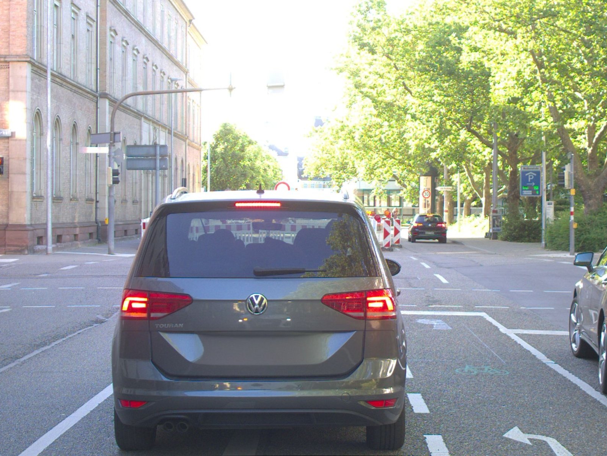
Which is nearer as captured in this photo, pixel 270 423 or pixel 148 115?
pixel 270 423

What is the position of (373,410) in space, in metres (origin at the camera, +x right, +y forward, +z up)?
(0.40, 7.35, -1.03)

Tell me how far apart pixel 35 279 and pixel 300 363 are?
20185mm

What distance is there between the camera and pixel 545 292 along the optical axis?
2372cm

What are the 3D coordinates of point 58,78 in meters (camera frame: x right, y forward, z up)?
(-8.08, 42.91, 4.91)

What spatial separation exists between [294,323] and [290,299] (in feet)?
0.46

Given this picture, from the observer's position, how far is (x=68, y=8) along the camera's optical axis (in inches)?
1779

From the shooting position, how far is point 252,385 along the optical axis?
7276mm

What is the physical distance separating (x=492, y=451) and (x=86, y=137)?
41.5m

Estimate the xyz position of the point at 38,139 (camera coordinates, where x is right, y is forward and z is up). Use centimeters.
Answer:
(-811, 3987, 269)

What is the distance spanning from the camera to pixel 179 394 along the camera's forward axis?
23.8ft

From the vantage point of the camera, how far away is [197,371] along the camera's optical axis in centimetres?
725

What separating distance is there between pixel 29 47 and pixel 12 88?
137 cm

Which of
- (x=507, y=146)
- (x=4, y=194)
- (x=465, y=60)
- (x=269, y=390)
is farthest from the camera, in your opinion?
(x=507, y=146)

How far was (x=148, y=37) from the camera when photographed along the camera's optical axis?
61.0 metres

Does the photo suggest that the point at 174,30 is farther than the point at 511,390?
Yes

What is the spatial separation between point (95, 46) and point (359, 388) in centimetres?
4352

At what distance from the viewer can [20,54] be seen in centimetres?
3978

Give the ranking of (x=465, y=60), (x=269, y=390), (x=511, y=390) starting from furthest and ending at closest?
(x=465, y=60), (x=511, y=390), (x=269, y=390)

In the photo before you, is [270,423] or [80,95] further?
[80,95]

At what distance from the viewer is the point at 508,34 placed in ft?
173

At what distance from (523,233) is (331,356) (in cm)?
5589

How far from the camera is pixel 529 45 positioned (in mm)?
45265
